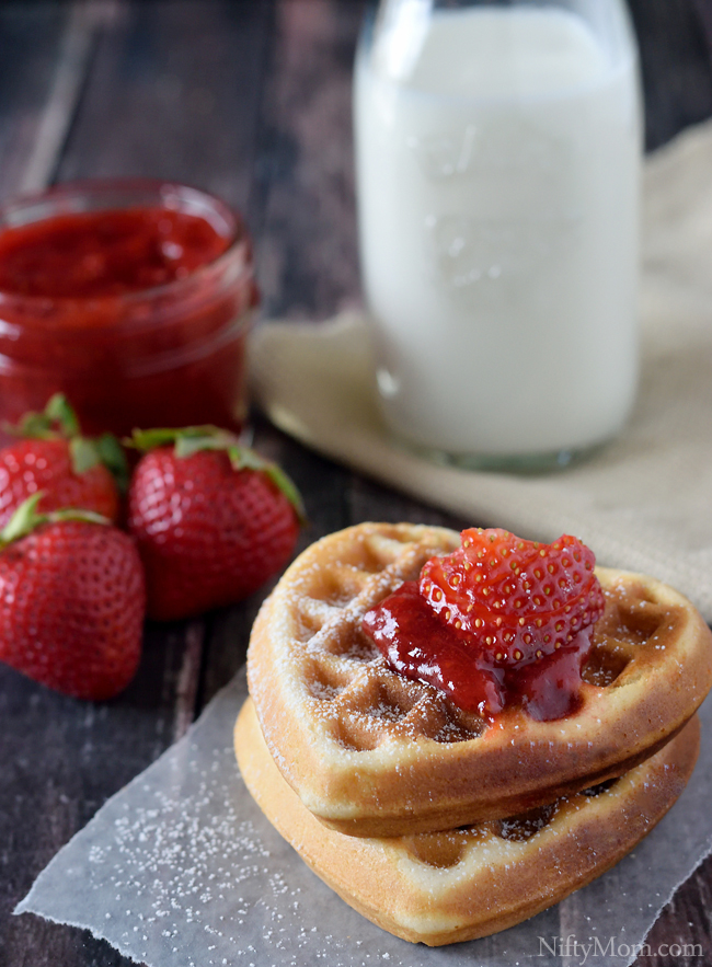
(1) Set the gripper width for the strawberry with green leaves at 207,518: how wide is it?
A) 44 millimetres
B) 76 millimetres
C) 129 millimetres
D) 26 millimetres
Solution: A) 44 millimetres
(2) Is the strawberry with green leaves at 207,518 or is the sliced strawberry at 514,594 the farther one from the camera?
A) the strawberry with green leaves
B) the sliced strawberry
Solution: A) the strawberry with green leaves
(3) From the image, estimate how long the sliced strawberry at 514,594 really is.
A) 17 millimetres
B) 37 millimetres
C) 4 millimetres
D) 8 millimetres
Solution: B) 37 millimetres
